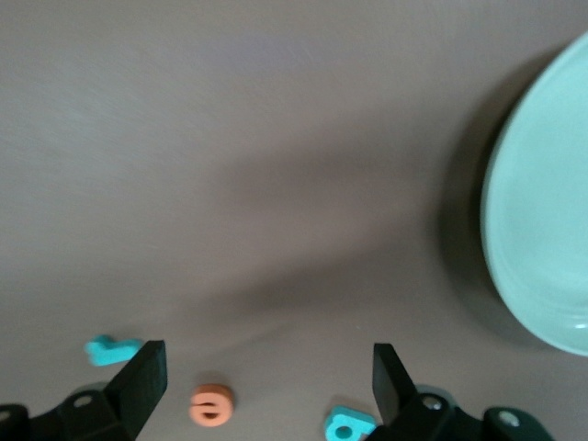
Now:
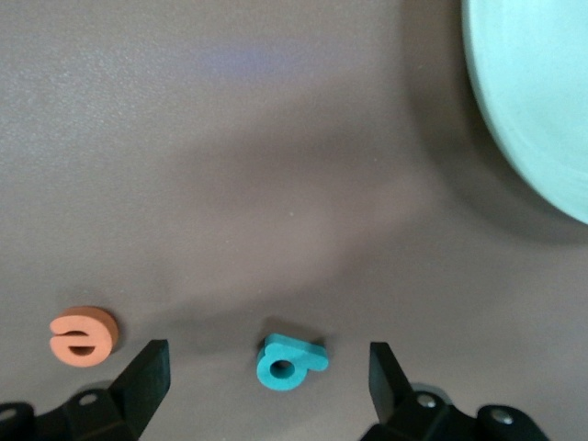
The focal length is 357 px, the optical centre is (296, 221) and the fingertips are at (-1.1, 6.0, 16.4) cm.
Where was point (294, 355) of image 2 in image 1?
[353, 423]
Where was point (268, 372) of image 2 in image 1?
[334, 434]
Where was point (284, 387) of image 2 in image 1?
out of view
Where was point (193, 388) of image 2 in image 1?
out of view
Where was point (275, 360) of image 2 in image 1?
[339, 425]
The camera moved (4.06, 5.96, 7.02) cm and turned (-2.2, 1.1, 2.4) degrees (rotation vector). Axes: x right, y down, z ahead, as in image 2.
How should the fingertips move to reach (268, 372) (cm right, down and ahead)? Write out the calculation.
Same point in image 1: (334, 434)
Lens distortion: small
Corrected for the turn = (334, 434) rotated by (2.2, -1.1, -2.4) degrees = (335, 414)
Shift in x = 335 - 268 = 67 px
Pixels from centre = 335 - 296 = 39 px
Depth = (focal length × move right - pixels from centre × move ahead) / shift = (357 × 4.06 - 39 × 7.02) / 67 = (1449.42 - 273.78) / 67 = 1175.64 / 67 = 17.5 cm
Right of the camera = (x - centre x) × depth / focal length = (268 - 296) × 17.5 / 357 = -1.4 cm
Down from the camera = (y - centre y) × depth / focal length = (372 - 221) × 17.5 / 357 = 7.4 cm
From the fingertips = (right, down, depth) - fingertips = (-1.4, 7.4, 17.5) - (-1.1, 6.0, 16.4) = (-0.3, 1.4, 1.1) cm
Between the fingers? maybe
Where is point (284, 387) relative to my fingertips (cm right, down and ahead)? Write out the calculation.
Same point in image 1: out of view, so can't triangulate
Depth ≈ 17.0 cm
Right of the camera = (x - centre x) × depth / focal length = (284 - 296) × 17.0 / 357 = -0.6 cm
Down from the camera = (y - centre y) × depth / focal length = (387 - 221) × 17.0 / 357 = 7.9 cm
From the fingertips = (right, down, depth) - fingertips = (-0.6, 7.9, 17.0) - (-1.1, 6.0, 16.4) = (0.5, 1.9, 0.6) cm
Between the fingers? no
